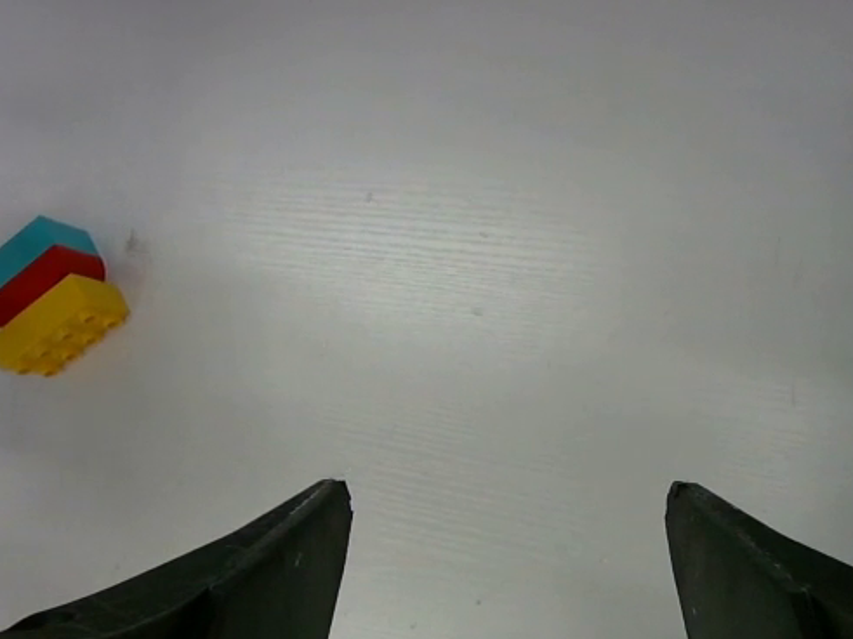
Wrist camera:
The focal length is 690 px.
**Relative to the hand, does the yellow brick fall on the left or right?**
Left

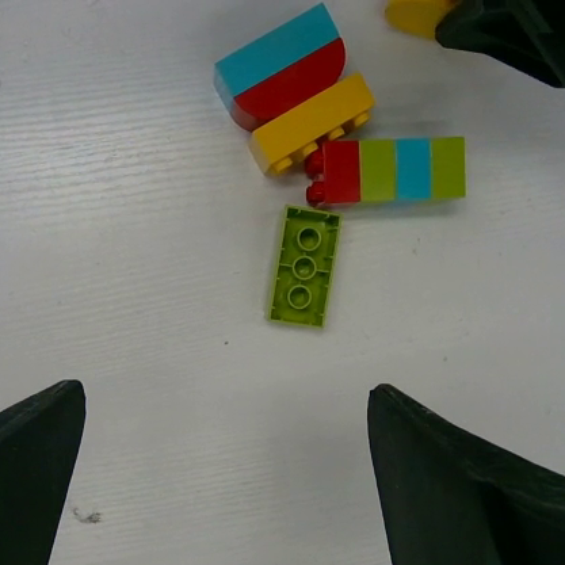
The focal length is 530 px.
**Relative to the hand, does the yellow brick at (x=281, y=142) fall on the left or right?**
Right

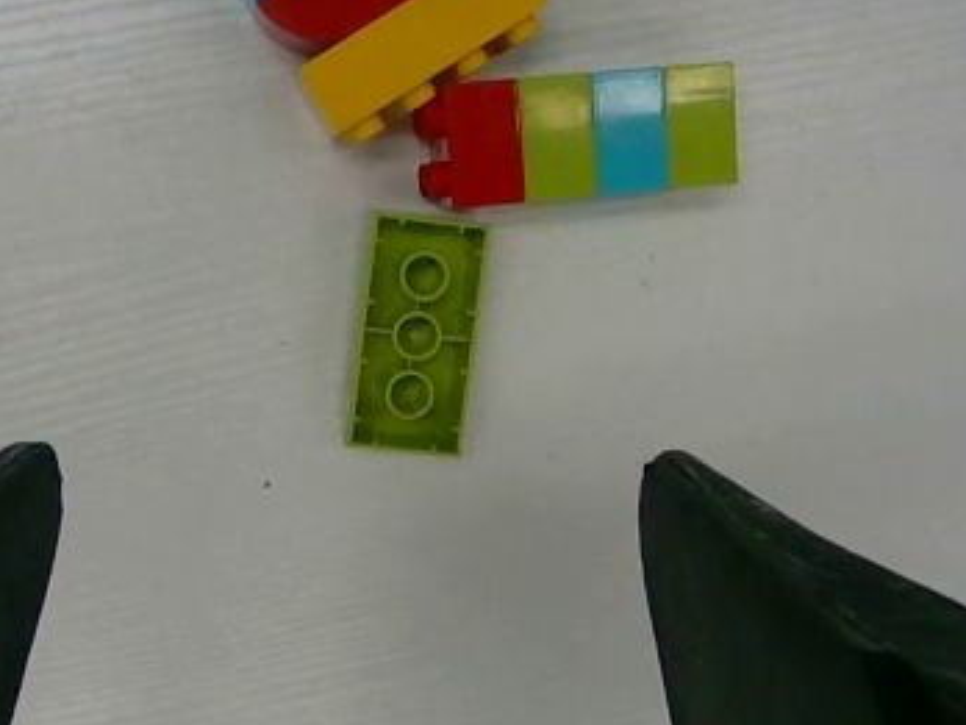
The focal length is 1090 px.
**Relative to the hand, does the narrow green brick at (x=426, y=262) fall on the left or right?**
Right

